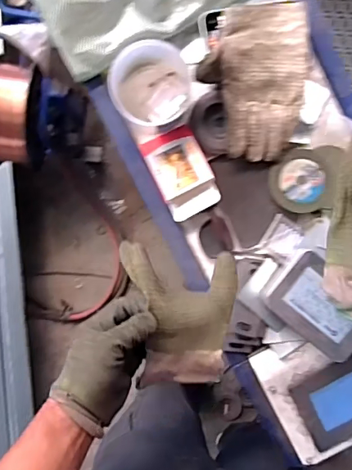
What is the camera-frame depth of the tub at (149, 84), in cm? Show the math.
Edges: (149, 39), (149, 130)
Actual size parallel to the image plane ≈ 13.6 cm
Size in the image = 130 − 39 = 91 px
Focal length ≈ 470 px
Distance from the camera = focal length × actual size ÷ size in the image = 470 × 13.6 ÷ 91 = 70.2 cm
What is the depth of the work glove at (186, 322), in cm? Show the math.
Edges: (140, 245), (140, 387)
Actual size parallel to the image plane ≈ 18.0 cm
Size in the image = 387 − 245 = 142 px
Distance from the camera = focal length × actual size ÷ size in the image = 470 × 18.0 ÷ 142 = 59.6 cm
